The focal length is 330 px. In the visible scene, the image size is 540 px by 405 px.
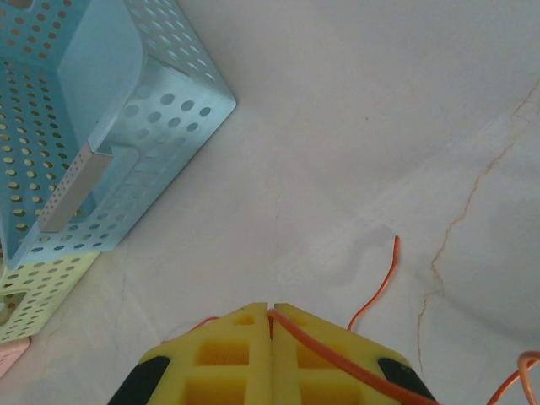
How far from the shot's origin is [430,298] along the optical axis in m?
0.153

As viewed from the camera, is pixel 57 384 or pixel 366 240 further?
pixel 57 384

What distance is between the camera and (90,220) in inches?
9.78

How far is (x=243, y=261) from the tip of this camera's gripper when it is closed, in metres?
0.129

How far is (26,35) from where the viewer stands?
36.9 centimetres

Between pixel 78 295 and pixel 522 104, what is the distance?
0.407m

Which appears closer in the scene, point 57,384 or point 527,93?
point 527,93

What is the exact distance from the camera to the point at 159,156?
228 mm

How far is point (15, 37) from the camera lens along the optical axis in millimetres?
367

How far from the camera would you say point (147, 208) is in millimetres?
281

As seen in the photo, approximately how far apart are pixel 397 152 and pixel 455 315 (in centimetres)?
8.0

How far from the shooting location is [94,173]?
0.643 ft

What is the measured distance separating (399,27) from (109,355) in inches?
13.88

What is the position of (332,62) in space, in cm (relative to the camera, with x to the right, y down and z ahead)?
(3.7, -8.1, 19.0)

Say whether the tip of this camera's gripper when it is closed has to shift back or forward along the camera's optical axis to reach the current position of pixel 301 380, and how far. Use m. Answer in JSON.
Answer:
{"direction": "back", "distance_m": 0.036}

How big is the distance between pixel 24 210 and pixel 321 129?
25.9cm

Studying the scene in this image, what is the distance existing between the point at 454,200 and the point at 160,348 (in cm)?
13.8

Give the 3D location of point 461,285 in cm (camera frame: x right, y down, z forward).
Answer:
(8.5, 3.7, 14.6)

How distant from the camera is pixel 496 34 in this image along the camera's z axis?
0.471 feet

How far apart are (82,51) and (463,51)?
39.0cm

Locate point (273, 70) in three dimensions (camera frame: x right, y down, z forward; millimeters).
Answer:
(4, -86, 216)

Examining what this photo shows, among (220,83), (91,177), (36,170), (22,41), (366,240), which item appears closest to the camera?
(366,240)

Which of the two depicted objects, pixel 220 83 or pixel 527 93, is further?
pixel 220 83

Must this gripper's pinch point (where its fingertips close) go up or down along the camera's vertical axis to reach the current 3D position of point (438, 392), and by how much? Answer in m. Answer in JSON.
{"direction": "down", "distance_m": 0.052}

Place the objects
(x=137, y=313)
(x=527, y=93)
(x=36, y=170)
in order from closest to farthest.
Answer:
(x=527, y=93)
(x=137, y=313)
(x=36, y=170)

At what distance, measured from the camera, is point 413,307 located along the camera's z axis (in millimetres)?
157

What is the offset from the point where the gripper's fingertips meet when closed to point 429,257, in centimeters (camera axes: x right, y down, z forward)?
(7.4, -0.8, 6.0)
